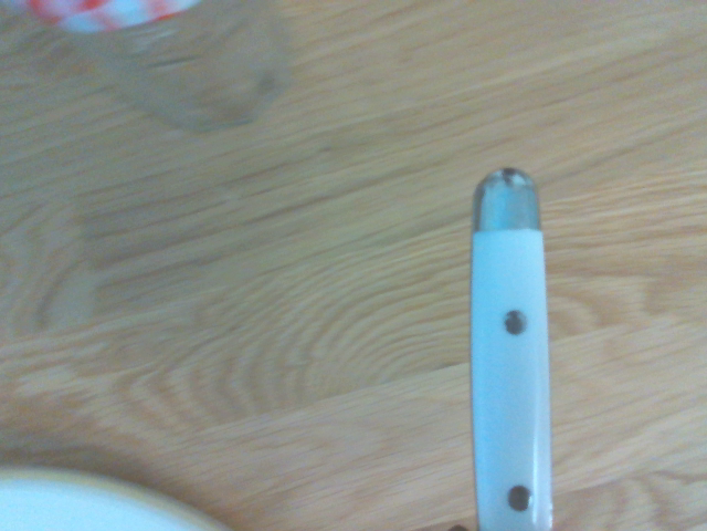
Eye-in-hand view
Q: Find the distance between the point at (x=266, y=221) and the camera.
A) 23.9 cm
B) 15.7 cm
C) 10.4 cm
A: A)
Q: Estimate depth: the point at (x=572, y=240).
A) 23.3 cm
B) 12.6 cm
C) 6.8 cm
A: A)
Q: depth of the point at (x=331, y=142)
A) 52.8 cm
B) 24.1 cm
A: B)
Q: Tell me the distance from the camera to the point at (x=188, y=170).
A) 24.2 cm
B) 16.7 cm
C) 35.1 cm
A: A)
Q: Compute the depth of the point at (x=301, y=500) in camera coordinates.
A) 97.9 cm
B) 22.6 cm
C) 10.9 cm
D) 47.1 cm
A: B)
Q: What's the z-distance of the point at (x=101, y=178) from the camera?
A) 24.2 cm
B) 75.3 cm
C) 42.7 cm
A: A)
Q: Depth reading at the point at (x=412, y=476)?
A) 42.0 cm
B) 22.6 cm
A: B)
